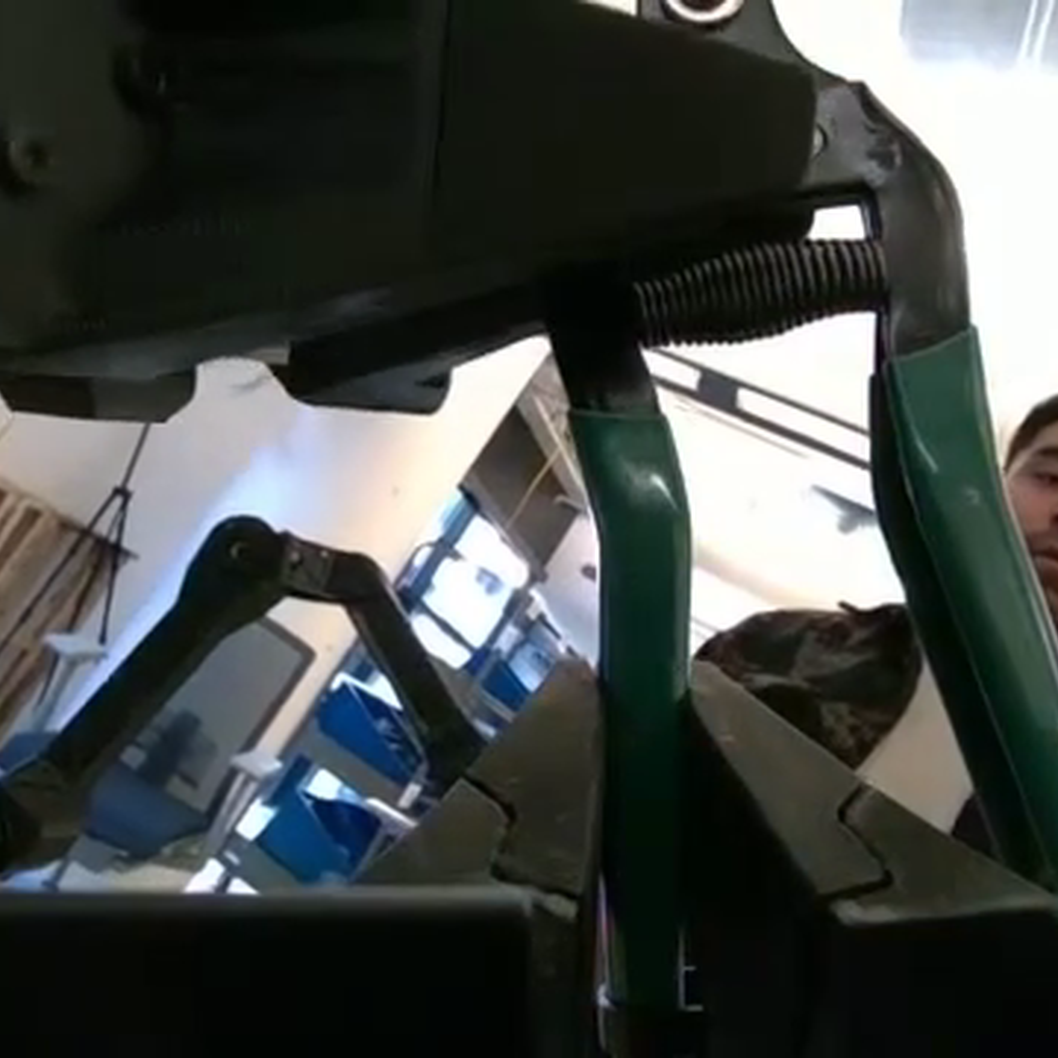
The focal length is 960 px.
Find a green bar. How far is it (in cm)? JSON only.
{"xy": [985, 630], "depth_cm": 9.2}
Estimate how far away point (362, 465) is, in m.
3.559
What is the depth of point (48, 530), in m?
3.444
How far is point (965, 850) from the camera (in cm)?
6.4
